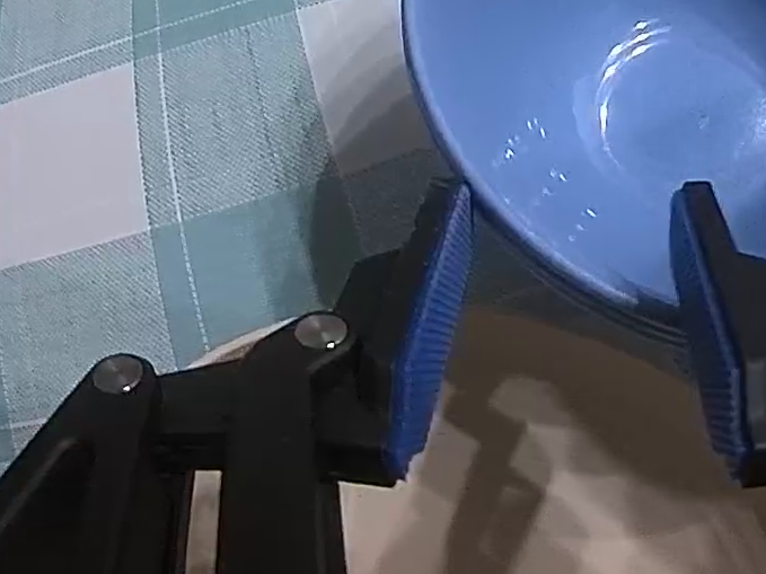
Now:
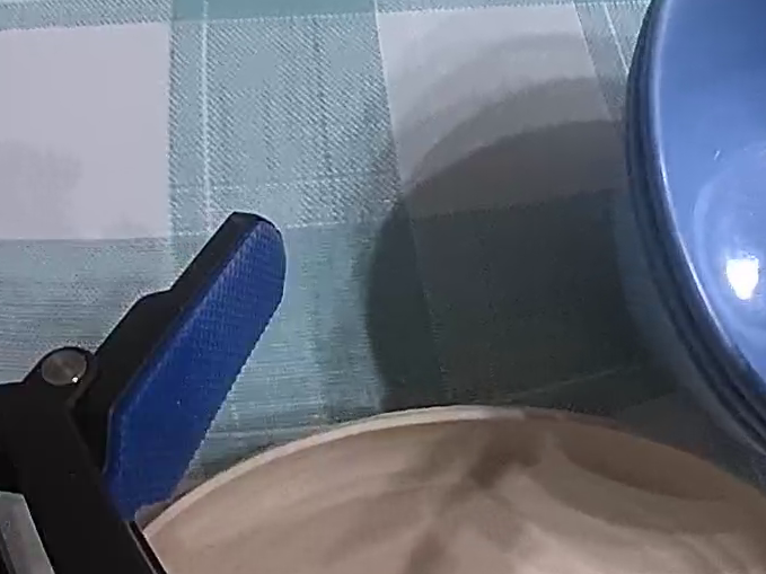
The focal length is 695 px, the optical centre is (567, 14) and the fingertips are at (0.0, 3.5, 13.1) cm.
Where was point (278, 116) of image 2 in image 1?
[223, 115]
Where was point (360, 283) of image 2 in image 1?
[303, 238]
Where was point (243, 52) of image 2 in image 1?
[191, 70]
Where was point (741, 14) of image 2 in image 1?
out of view
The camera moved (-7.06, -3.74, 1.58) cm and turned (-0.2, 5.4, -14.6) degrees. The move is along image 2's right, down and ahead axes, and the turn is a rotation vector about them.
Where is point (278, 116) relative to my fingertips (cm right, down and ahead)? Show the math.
In image 1: (223, 115)
Lens distortion: too large to triangulate
Depth: about 23.8 cm
Right of the camera: about -10.6 cm
Down from the camera: about 3.8 cm
Offset = (right, down, depth) - fingertips = (-10.6, 3.8, 23.8) - (0.0, 3.5, 13.1) = (-10.6, 0.3, 10.7) cm
Is that point where the fingertips would close? no
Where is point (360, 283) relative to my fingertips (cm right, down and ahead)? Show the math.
In image 1: (303, 238)
Lens distortion: too large to triangulate
Depth: about 21.4 cm
Right of the camera: about -7.0 cm
Down from the camera: about 9.1 cm
Offset = (right, down, depth) - fingertips = (-7.0, 9.1, 21.4) - (0.0, 3.5, 13.1) = (-7.0, 5.6, 8.3) cm
Is that point where the fingertips would close? no
